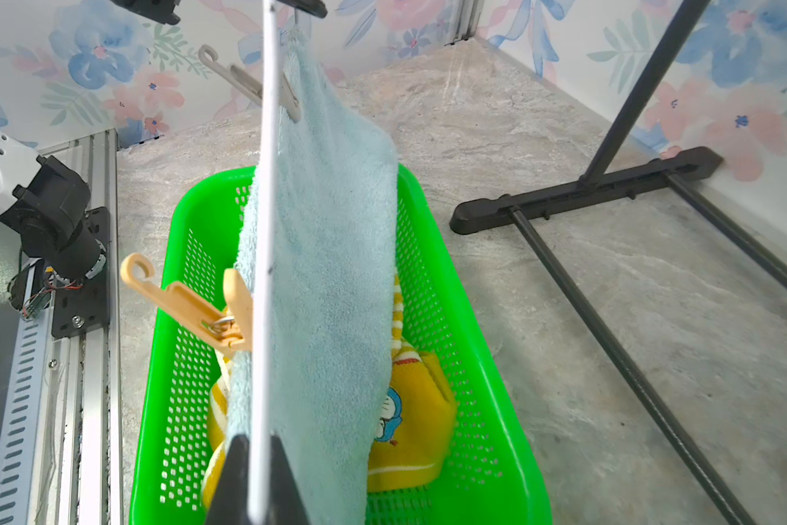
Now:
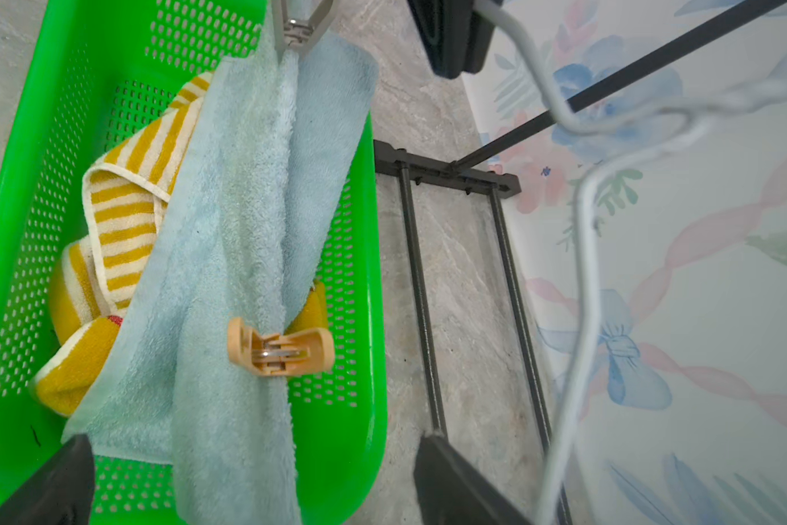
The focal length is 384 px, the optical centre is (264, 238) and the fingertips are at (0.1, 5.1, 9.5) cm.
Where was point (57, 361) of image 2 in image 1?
[209, 471]
